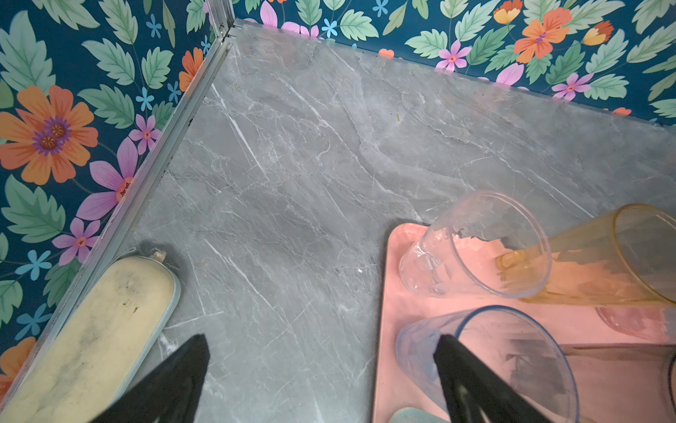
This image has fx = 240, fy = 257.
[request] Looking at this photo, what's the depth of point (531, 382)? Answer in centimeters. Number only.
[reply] 16.9
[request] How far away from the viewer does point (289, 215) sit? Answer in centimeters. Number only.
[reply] 33.0
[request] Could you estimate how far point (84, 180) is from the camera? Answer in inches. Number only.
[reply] 12.0
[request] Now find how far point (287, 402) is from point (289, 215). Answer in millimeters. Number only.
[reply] 201
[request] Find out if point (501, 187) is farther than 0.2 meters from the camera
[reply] Yes
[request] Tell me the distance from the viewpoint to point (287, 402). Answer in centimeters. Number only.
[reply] 25.2
